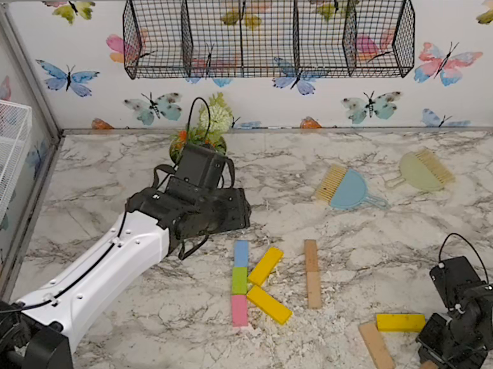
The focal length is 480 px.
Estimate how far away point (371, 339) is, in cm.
89.1
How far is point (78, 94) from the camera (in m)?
1.188
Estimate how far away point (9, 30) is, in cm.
101.4
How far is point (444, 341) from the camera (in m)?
0.760
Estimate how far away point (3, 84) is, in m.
1.052
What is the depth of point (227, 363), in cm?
86.6
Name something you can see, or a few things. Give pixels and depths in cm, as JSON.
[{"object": "pink block", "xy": [239, 305], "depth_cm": 93.1}, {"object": "wooden block", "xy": [380, 356], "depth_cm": 86.7}]
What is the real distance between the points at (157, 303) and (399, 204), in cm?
57.1
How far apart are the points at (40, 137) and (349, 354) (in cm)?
91.2
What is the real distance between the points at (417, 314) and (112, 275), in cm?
63.2
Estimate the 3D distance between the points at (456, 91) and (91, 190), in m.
0.905
